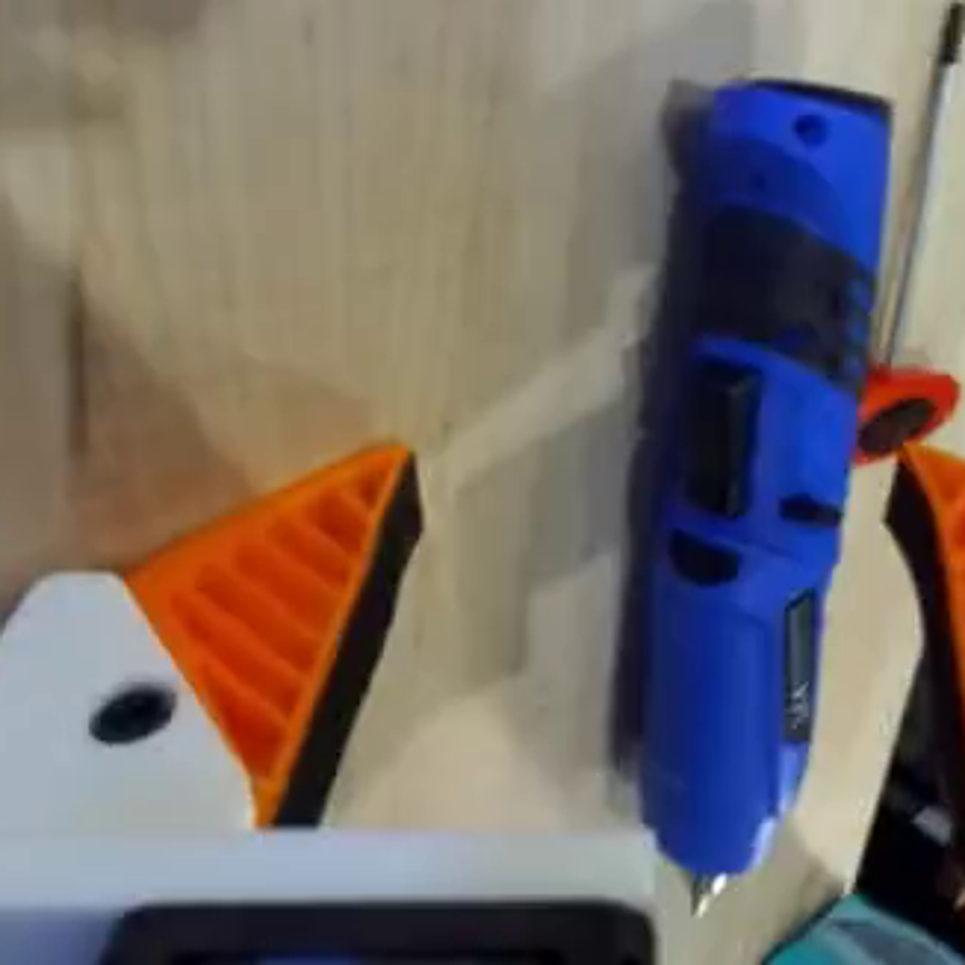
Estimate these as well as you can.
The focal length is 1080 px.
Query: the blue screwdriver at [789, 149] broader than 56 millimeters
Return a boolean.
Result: False
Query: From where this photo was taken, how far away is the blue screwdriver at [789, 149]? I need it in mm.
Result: ~195 millimeters
